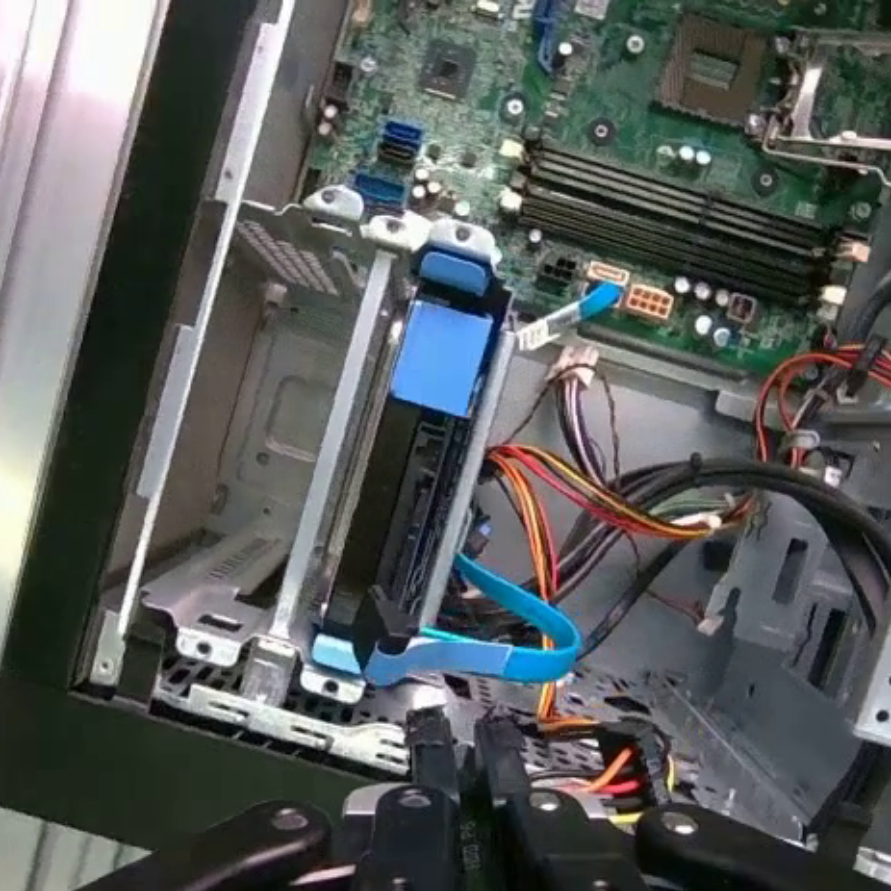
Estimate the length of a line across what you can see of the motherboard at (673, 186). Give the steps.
Physical span ≈ 25.8 cm
Edges: (303, 186), (884, 186)
Span in pixels = 884 - 303 = 581 px
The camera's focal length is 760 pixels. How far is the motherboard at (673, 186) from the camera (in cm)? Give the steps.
Distance from the camera = focal length * physical span / span in pixels = 760 * 25.8 / 581 = 33.7 cm
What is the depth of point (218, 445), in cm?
33.6
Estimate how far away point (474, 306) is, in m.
0.21
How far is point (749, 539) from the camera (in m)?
0.31
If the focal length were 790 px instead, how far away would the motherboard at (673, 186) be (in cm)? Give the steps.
Distance from the camera = focal length * physical span / span in pixels = 790 * 25.8 / 581 = 35.1 cm
